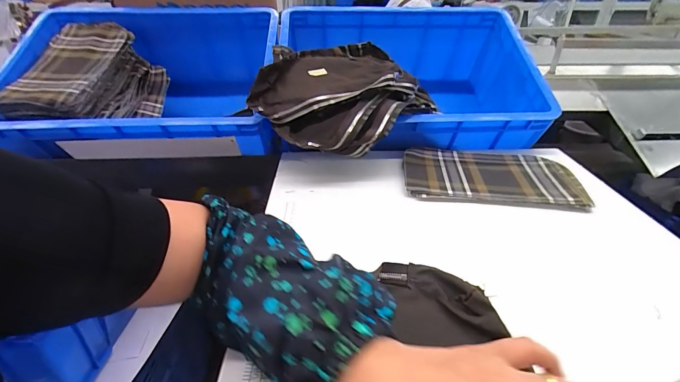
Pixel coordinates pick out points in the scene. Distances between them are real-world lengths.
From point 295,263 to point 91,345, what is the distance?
1.862 ft

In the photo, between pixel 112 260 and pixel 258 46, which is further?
pixel 258 46

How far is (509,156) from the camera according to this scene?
1.937ft

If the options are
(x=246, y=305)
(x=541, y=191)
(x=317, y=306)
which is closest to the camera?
(x=317, y=306)

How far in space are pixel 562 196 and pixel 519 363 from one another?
1.219 feet

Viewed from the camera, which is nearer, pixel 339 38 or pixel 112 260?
pixel 112 260

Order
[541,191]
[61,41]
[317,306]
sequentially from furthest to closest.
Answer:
1. [61,41]
2. [541,191]
3. [317,306]

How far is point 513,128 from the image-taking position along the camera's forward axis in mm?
619

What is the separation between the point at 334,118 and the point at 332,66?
13.2 cm

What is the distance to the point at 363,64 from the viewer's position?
0.627m

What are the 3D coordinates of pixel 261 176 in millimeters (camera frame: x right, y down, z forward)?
(-156, -28, 653)

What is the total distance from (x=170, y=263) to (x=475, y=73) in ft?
2.827

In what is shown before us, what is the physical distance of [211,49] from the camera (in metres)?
0.789

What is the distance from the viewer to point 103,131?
560 millimetres

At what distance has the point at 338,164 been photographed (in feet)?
1.960

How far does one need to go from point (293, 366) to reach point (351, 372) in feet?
0.120

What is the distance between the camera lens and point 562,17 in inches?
81.86

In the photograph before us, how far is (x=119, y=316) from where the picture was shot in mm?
672

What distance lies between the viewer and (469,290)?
0.331 metres

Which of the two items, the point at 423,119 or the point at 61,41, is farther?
the point at 61,41

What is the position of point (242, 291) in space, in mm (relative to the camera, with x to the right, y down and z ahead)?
(-77, 79, 259)

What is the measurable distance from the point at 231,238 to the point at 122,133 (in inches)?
16.15

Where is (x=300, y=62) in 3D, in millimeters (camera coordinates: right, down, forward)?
(-72, -236, 606)
